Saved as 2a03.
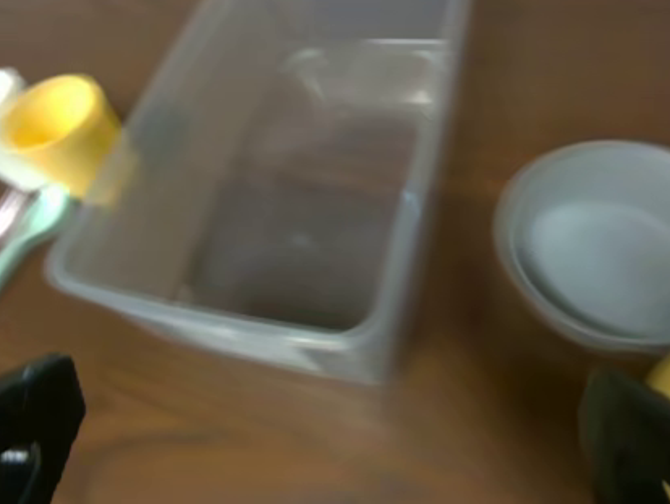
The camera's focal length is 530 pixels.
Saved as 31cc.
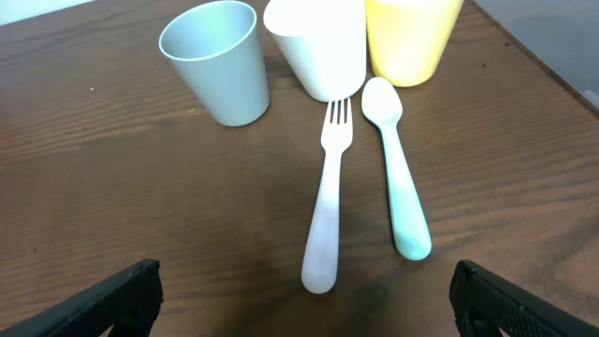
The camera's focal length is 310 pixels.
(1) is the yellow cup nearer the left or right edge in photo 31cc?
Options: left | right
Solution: right
